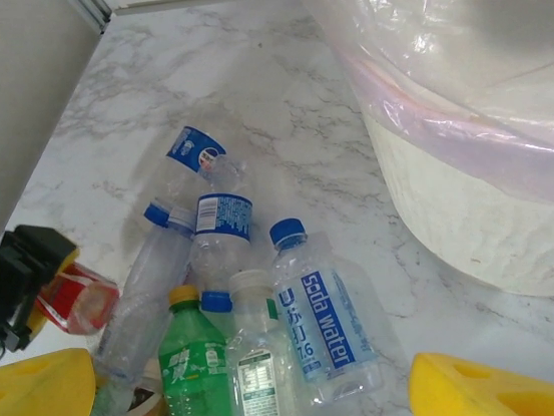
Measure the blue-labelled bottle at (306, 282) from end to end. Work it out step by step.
True span ~ 15.6 cm
Edges: (281, 220), (351, 393)
Span in pixels = sqrt((351 - 281)**2 + (393 - 220)**2) = 187 px
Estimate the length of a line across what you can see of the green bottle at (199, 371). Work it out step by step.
True span ~ 5.5 cm
Edges: (163, 376), (226, 369)
Span in pixels = sqrt((226 - 163)**2 + (376 - 369)**2) = 63 px
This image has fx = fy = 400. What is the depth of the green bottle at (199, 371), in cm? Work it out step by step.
Depth = focal length * true span / span in pixels = 400 * 5.5 / 63 = 34.9 cm
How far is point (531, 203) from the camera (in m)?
0.16
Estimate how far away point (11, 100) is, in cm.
64.9
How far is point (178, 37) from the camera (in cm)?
61.2
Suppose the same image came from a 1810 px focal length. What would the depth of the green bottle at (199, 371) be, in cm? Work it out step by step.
Depth = focal length * true span / span in pixels = 1810 * 5.5 / 63 = 158.0 cm
